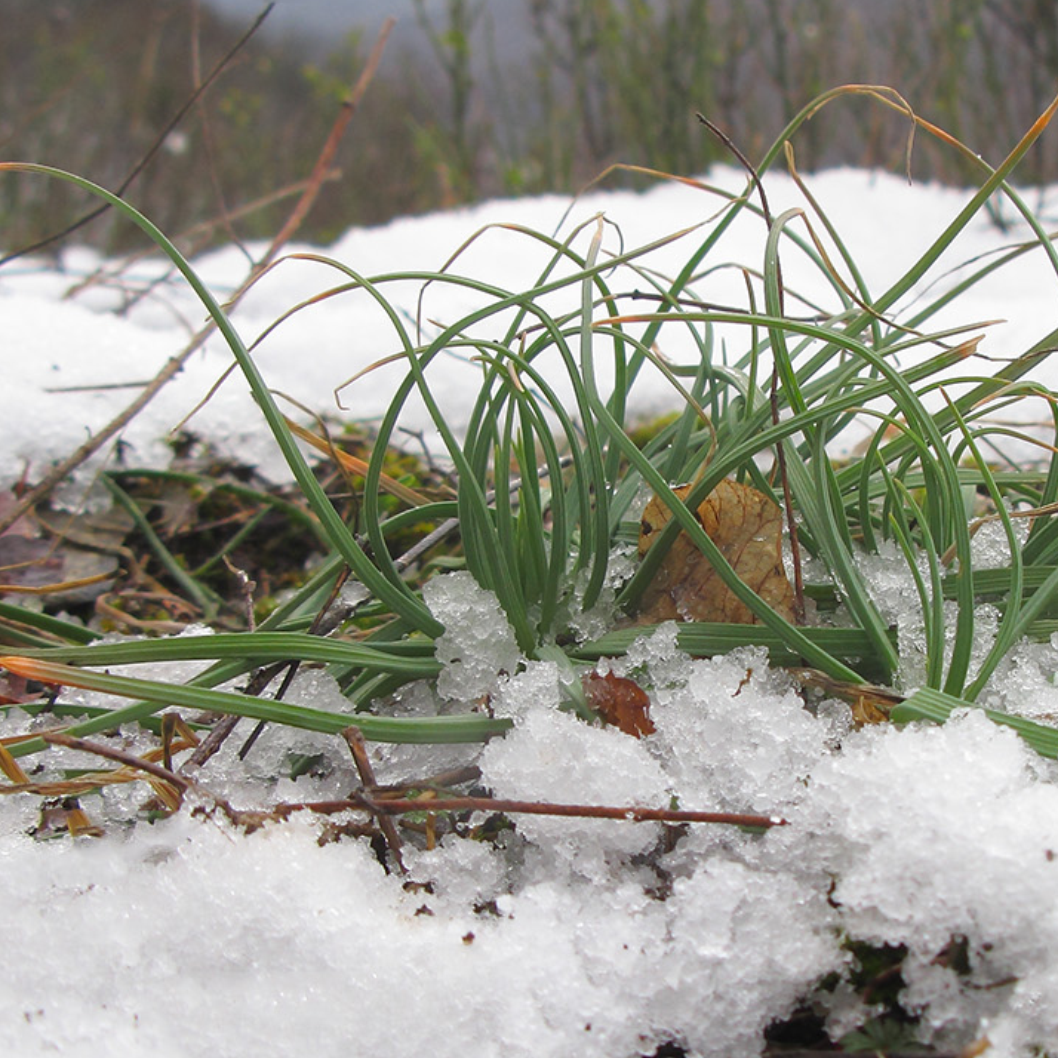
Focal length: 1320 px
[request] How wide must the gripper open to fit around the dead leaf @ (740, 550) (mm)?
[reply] 36 millimetres wide.
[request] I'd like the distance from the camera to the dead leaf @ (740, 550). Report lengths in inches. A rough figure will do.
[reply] I'd say 12 inches.
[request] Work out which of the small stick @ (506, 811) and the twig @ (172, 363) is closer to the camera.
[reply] The small stick, by the look of it.
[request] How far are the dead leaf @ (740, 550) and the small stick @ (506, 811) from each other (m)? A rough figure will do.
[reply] Just about 0.09 metres.
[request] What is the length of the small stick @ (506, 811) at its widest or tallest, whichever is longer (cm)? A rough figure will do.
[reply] Maybe 11 centimetres.
